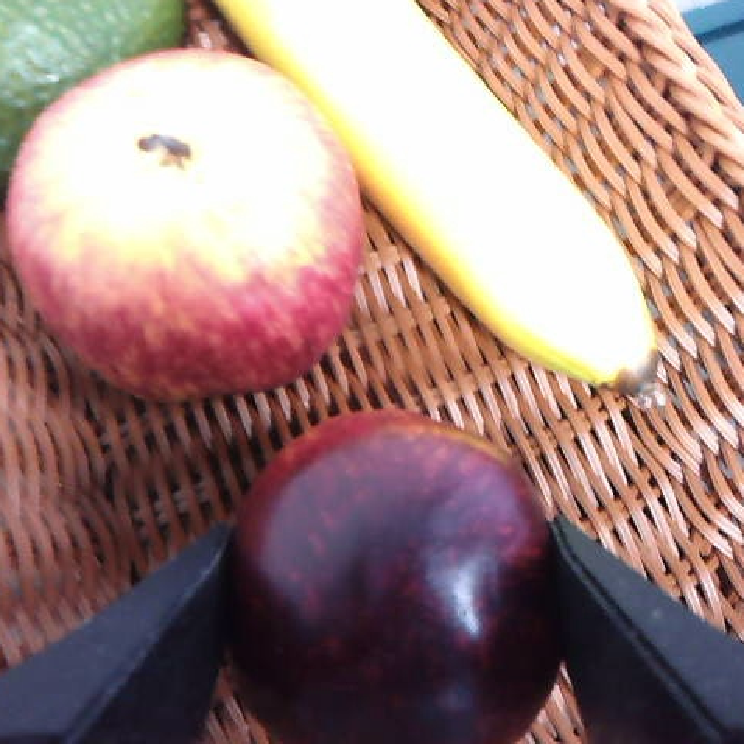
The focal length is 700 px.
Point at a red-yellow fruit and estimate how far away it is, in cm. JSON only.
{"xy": [182, 215], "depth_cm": 12.4}
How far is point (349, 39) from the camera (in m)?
0.163
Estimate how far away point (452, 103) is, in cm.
16.4
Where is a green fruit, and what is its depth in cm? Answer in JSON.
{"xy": [11, 67], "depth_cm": 15.4}
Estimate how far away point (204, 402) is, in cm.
18.0
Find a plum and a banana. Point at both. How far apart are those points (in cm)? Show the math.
Plum: at (397, 578), depth ≈ 9.3 cm
Banana: at (461, 184), depth ≈ 15.8 cm
Offset across the image ≈ 7.1 cm
Depth offset = 15.8 - 9.3 = 6.5 cm
Total distance = sqrt(offset across the image^2 + depth offset^2) = sqrt(7.1^2 + 6.5^2) = 9.6 cm
